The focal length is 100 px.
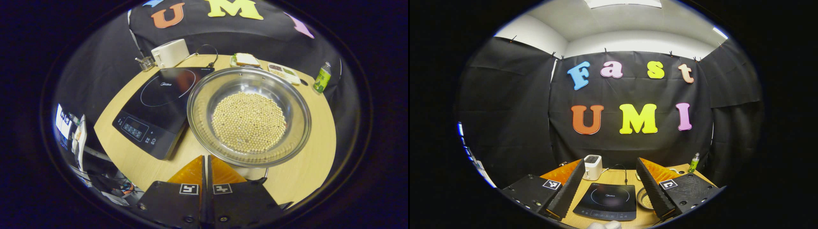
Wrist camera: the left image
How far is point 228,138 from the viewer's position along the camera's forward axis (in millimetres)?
212

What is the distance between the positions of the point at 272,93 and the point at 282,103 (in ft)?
0.147

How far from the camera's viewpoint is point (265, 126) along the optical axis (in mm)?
214

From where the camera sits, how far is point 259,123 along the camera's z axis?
0.222m

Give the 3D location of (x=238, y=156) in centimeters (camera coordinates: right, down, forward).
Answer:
(6.5, 8.6, 17.4)

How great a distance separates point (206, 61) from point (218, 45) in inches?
9.39

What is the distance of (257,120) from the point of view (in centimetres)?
22.6

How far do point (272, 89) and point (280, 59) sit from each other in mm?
506

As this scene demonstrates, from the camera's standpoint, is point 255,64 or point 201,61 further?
point 201,61

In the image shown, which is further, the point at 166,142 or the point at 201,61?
the point at 201,61

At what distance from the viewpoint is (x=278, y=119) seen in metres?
0.217

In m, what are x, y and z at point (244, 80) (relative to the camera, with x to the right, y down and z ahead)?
(0.116, -0.122, 0.267)

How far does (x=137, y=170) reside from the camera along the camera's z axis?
0.190 metres

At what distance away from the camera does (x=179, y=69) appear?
0.351 meters

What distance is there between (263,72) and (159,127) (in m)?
0.316

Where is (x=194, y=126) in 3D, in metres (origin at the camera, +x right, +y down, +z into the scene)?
(-0.017, 0.018, 0.180)

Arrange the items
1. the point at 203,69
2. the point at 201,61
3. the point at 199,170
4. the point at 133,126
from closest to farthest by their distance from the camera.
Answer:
the point at 199,170 → the point at 133,126 → the point at 203,69 → the point at 201,61

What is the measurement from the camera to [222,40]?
49.4 cm

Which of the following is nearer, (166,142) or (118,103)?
(166,142)

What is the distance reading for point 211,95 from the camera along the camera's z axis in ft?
0.847

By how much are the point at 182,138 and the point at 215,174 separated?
0.159 metres

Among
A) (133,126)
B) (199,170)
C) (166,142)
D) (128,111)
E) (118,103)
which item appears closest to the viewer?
(199,170)

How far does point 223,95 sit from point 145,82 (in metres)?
0.297
